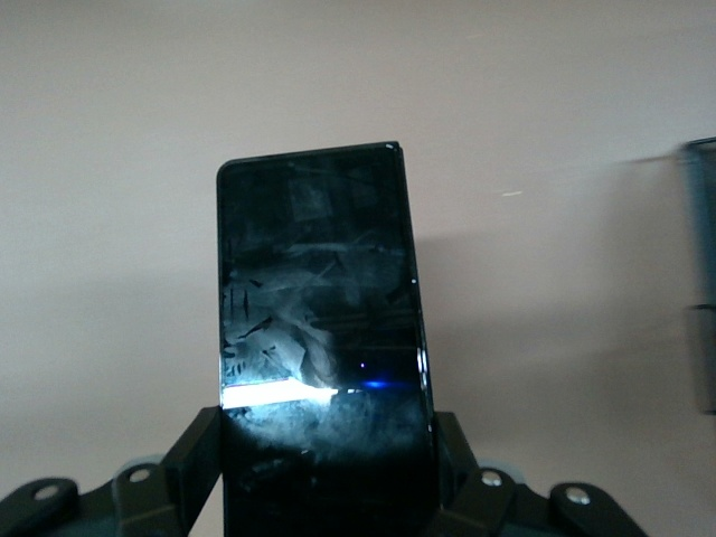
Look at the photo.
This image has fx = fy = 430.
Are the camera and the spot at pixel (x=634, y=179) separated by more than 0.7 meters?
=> nope
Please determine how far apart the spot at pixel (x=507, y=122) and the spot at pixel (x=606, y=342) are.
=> It comes to 0.20 meters.
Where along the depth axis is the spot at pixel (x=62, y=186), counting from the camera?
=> 0.35 meters from the camera.
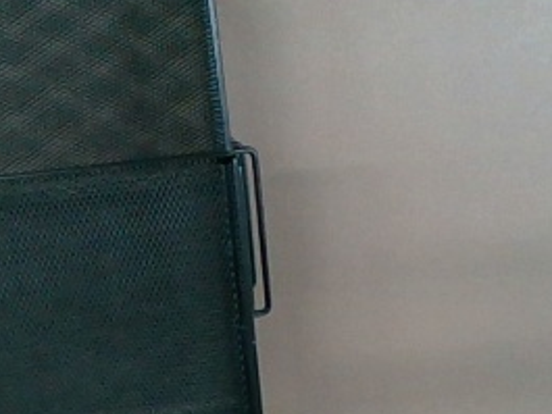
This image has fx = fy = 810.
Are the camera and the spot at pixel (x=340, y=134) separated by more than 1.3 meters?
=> nope
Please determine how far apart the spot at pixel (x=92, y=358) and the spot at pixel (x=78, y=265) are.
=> It comes to 0.07 meters.
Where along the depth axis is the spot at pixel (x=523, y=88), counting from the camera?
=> 0.58 meters from the camera.
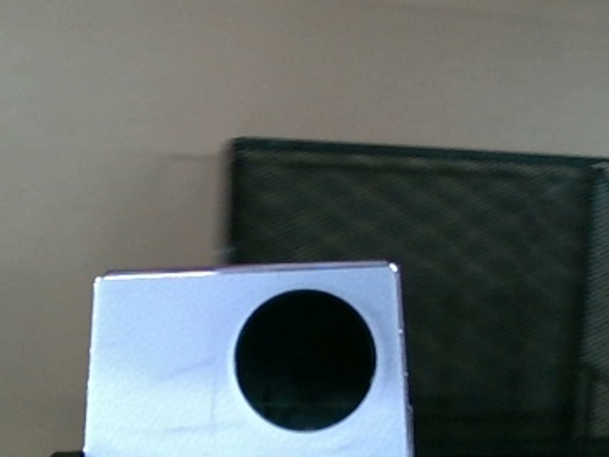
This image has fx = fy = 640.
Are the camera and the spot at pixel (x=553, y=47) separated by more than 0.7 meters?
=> nope
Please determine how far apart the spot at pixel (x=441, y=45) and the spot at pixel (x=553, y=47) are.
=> It comes to 0.08 meters.
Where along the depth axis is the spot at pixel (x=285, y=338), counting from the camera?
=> 0.15 meters from the camera.
